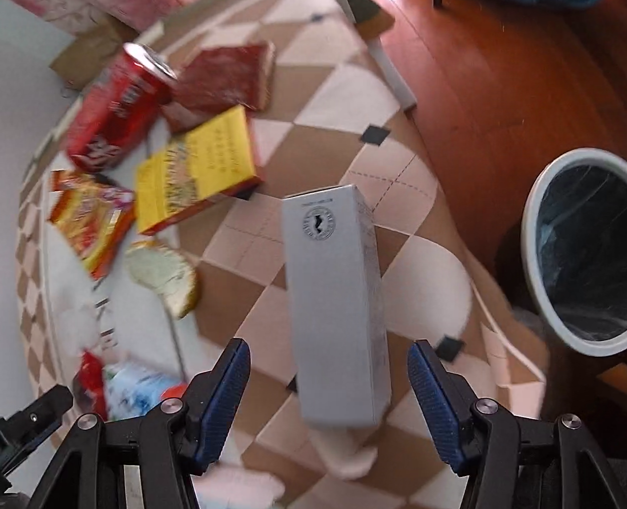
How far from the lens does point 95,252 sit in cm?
20.3

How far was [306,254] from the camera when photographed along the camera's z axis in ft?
0.411

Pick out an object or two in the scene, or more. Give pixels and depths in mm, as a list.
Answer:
- trash bin (536, 246): 255 mm
- worktop (411, 186): 148 mm
- grey carton (333, 301): 119 mm

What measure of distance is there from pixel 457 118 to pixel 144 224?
0.602 metres

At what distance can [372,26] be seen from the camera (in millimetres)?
345

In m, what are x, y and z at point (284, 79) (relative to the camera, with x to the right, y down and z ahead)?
(-0.020, -0.115, 0.178)

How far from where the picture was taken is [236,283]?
173 millimetres

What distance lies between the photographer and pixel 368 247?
13.1cm

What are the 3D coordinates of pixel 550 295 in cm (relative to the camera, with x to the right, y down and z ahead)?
(40.9, 6.7, 41.4)

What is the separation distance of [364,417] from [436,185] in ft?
0.421

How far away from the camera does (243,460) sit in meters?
0.161

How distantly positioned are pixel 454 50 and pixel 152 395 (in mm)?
814

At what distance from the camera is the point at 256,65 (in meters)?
0.180

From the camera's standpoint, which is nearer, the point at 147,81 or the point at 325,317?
the point at 325,317

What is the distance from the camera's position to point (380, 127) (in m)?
0.155

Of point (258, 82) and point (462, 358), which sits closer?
point (462, 358)

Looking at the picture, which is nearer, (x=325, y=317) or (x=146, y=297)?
(x=325, y=317)

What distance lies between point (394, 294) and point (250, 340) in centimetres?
8.3
